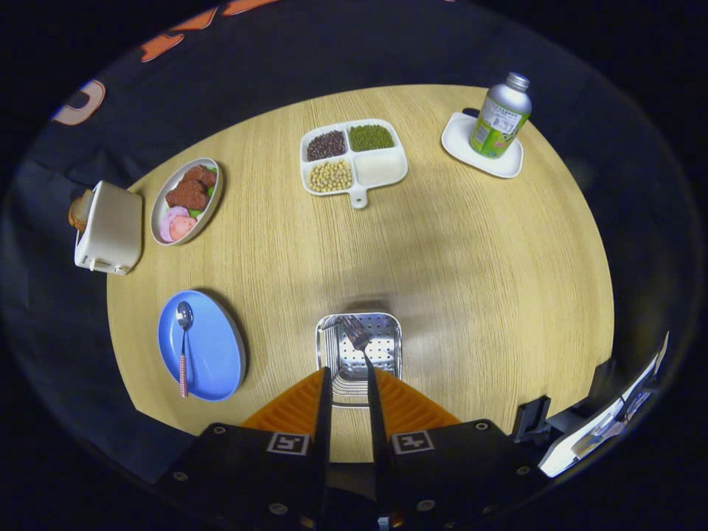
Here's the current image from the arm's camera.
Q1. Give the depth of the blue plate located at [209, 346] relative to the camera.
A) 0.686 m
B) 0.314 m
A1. B)

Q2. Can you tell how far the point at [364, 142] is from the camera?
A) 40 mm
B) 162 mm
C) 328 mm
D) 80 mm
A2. C)

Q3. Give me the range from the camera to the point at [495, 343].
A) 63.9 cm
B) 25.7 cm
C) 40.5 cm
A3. B)

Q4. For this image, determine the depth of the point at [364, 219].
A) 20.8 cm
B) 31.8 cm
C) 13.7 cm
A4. B)

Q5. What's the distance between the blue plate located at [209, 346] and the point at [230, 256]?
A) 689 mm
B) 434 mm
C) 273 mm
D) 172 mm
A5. D)

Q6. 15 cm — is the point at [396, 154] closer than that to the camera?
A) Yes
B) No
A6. B)

